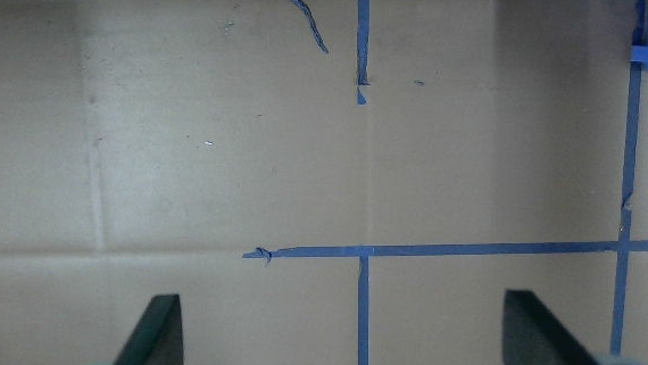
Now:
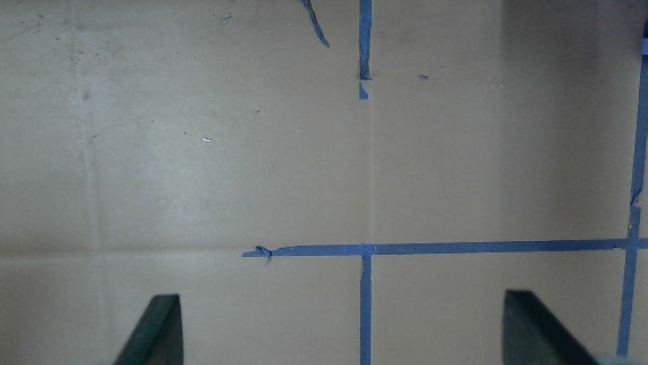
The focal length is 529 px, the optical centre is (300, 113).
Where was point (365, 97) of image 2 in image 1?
[363, 102]
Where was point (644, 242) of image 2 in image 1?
[635, 245]
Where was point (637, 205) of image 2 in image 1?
[627, 208]
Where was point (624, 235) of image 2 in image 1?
[616, 238]
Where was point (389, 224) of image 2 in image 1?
[386, 226]
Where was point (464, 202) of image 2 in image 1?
[459, 205]
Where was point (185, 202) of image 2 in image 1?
[187, 204]
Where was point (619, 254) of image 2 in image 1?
[611, 256]
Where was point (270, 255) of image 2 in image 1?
[269, 256]
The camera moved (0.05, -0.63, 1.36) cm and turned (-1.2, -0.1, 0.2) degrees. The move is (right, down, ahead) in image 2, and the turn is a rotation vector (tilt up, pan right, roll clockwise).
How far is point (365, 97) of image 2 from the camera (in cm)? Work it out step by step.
In image 1: (363, 102)
Lens distortion: small
Corrected for the turn = (363, 102) rotated by (1.2, 0.1, -0.2) degrees = (364, 91)
Parallax in y = 91 - 97 = -6 px, too small to triangulate
Depth by eye ≈ 45.9 cm
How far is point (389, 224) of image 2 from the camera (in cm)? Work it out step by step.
In image 1: (386, 226)
Lens distortion: small
Corrected for the turn = (386, 226) rotated by (1.2, 0.1, -0.2) degrees = (387, 214)
Parallax in y = 214 - 224 = -10 px
Pixels from centre = 214 - 113 = 101 px
Depth = (focal length * move down - pixels from centre * move ahead) / parallax = (529 * (-0.63) - 101 * 1.36) / (-10) = (-333.27 - 137.36) / (-10) = -470.63 / (-10) = 47.1 cm
